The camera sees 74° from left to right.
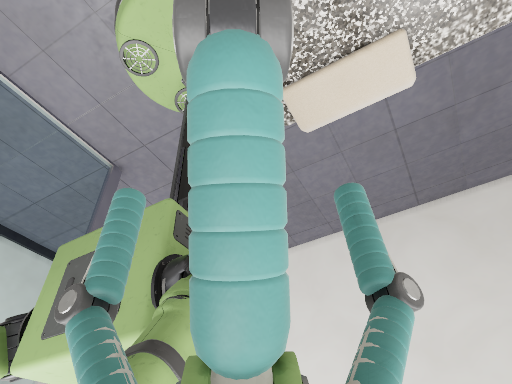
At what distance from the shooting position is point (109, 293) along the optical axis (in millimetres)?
116

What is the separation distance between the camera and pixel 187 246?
540mm

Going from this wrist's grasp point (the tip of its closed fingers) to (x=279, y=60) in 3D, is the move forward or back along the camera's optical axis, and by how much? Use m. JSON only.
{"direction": "back", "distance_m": 0.084}

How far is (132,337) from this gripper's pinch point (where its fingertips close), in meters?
0.375

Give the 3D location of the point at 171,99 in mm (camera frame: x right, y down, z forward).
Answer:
(-336, -368, 1355)

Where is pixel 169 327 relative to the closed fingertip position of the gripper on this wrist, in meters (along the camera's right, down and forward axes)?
(-0.079, 0.152, 0.206)

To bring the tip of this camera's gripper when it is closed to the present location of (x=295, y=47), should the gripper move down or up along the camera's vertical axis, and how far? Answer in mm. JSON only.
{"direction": "up", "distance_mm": 217}

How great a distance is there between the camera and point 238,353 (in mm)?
41

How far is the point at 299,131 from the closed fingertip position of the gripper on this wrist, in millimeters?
1714

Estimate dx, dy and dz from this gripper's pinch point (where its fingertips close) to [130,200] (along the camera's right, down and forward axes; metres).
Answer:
(-0.046, 0.021, 0.010)

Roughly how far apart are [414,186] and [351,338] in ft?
3.345

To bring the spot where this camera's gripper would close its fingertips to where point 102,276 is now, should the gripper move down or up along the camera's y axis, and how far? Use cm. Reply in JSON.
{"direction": "down", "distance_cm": 4.7}

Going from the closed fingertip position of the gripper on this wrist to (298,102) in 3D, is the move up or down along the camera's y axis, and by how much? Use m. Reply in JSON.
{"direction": "up", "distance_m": 0.143}

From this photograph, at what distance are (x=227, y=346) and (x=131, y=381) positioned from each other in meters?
0.068

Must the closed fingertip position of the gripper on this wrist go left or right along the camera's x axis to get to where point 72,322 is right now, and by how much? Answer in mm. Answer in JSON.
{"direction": "left", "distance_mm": 52}

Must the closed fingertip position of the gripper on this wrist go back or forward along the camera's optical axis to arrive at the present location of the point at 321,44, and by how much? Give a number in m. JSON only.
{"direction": "forward", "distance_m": 0.421}

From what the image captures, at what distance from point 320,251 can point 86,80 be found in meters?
1.821

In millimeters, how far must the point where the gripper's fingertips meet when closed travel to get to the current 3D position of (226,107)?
90

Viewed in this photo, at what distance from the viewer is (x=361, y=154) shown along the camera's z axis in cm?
194.4

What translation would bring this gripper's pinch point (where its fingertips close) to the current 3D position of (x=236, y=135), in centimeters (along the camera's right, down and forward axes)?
(0.4, 1.1, -8.9)
